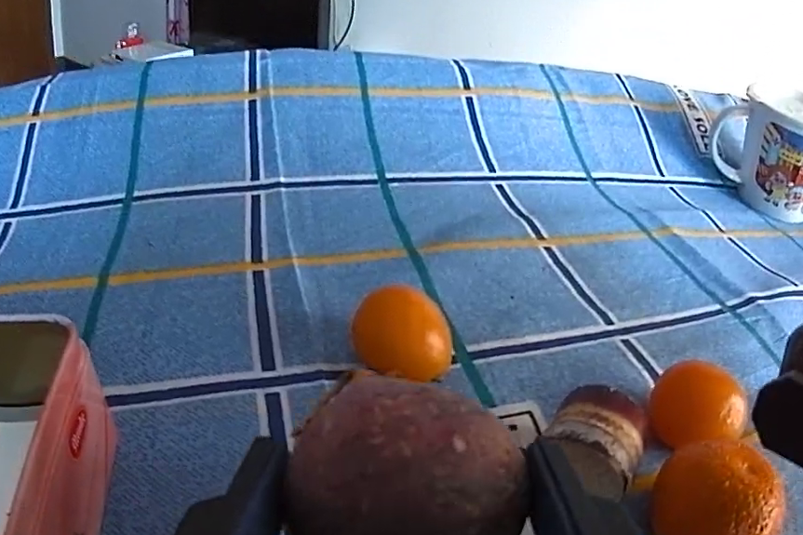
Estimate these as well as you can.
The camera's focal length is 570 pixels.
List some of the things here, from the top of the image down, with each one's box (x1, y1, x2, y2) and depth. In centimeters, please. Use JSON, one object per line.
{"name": "orange fruit", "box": [351, 285, 452, 381], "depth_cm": 20.5}
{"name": "orange fruit", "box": [648, 360, 748, 448], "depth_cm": 18.4}

